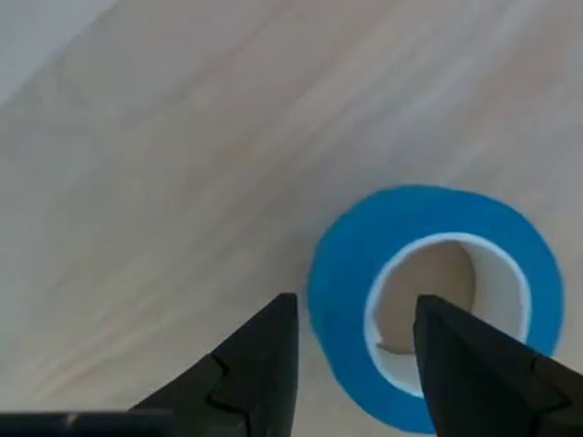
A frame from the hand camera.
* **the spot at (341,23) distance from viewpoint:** 5.1in.
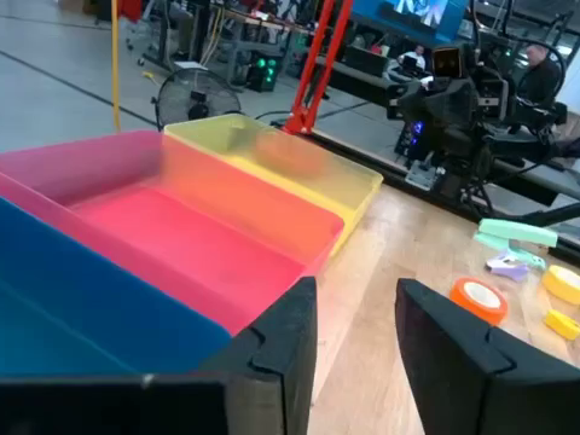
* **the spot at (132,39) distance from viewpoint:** 177.2in.
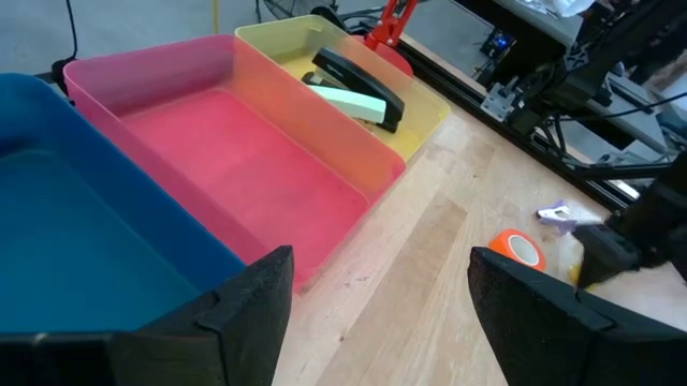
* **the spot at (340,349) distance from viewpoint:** 10.9in.
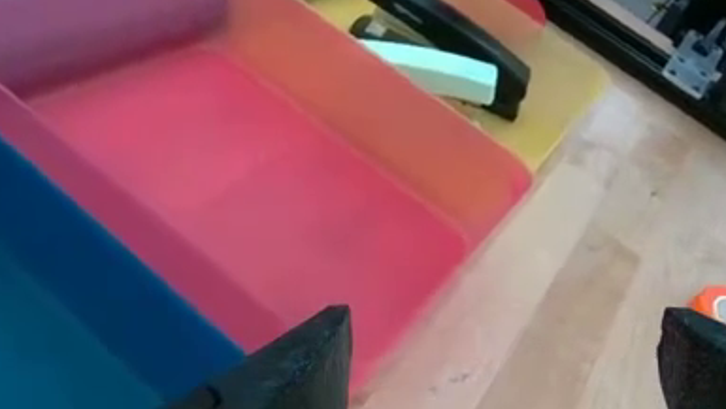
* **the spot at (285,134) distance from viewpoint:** 16.3in.
